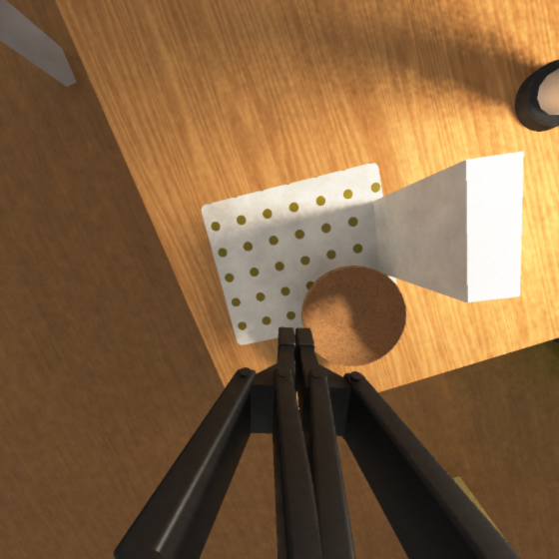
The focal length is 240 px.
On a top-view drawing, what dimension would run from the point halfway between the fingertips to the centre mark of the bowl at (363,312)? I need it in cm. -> 11.5
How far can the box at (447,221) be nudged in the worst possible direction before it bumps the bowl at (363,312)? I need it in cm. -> 0.6
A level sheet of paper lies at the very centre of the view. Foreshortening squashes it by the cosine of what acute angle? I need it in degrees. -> 10
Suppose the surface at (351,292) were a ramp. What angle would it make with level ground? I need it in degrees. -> 0
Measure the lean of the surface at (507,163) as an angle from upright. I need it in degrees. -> 90
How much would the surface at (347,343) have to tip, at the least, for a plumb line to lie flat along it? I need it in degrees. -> 39
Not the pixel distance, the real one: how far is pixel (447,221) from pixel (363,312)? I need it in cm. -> 23.7
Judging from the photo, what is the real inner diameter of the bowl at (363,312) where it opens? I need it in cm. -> 15.7
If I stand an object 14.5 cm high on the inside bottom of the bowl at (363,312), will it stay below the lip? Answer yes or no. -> no
